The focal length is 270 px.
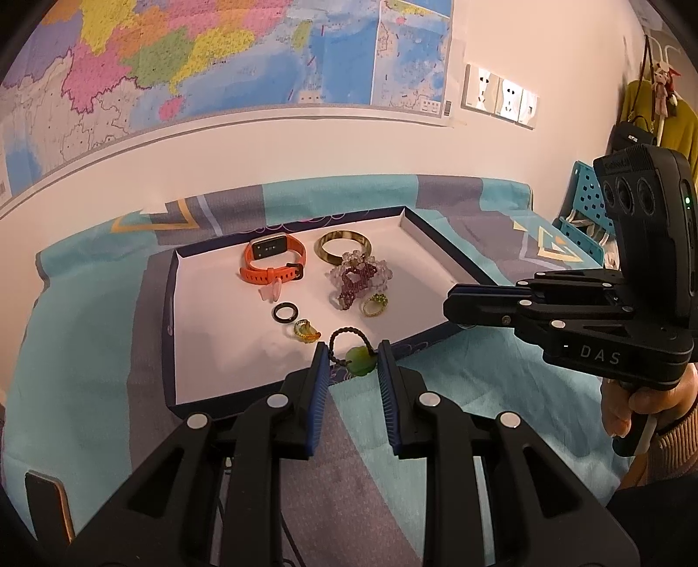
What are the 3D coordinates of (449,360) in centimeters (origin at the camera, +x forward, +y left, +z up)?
(20.9, -8.3, -6.7)

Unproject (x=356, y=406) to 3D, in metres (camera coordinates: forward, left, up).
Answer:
(0.176, -0.003, -0.088)

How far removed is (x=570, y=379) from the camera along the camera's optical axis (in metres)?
0.188

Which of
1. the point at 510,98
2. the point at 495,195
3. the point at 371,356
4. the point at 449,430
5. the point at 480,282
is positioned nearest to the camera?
the point at 449,430

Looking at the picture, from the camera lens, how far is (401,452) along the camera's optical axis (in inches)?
2.58

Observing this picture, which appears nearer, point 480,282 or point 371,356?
point 371,356

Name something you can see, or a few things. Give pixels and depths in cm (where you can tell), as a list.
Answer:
- blue tray (168,305): 19.2 cm
- tortoise bangle (343,249)
- black ring (286,313)
- orange watch (273,260): 28.7 cm
- green jade pendant (360,360): 12.2 cm
- green-stone ring (374,304)

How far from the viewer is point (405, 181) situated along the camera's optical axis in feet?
1.369

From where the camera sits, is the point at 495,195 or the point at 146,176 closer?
the point at 146,176

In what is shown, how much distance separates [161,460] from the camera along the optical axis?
0.045m

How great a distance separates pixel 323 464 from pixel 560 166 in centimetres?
89.9

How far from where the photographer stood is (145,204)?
28.7 centimetres

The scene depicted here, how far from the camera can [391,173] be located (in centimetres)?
41.6

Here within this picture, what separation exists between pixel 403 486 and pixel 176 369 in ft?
0.599

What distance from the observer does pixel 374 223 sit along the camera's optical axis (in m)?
0.344

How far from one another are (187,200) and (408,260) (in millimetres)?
301

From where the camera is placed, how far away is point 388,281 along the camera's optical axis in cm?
27.6

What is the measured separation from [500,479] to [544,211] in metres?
0.878
